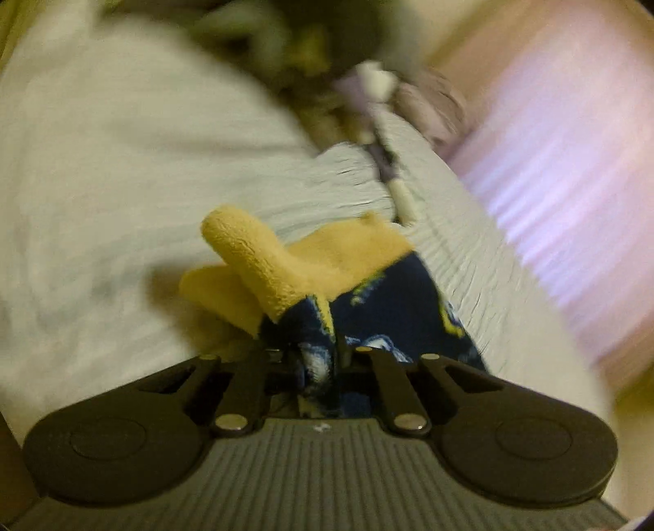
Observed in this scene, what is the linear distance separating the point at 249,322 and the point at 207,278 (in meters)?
0.029

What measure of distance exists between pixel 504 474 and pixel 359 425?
0.034 metres

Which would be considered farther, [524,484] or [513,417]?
[513,417]

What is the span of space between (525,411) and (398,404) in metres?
0.033

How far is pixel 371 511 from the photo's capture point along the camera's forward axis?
39 millimetres

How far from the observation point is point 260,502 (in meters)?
0.040

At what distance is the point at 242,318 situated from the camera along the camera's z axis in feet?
0.432

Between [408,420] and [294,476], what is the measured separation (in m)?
0.029

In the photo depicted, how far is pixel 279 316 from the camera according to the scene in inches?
4.56

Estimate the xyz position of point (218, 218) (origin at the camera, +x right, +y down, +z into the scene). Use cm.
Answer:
(-4.3, -2.1, 12.3)

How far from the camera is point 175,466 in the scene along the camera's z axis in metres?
0.045

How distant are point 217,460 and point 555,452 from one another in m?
0.070

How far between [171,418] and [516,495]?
0.240ft

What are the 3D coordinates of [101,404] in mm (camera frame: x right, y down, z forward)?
(-56, 34, 58)

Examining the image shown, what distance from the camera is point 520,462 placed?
42 mm

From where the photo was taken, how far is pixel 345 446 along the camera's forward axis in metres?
0.056

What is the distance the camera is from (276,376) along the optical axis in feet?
0.301

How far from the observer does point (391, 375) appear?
0.281ft

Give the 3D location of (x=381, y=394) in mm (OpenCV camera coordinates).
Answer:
(16, 33, 76)
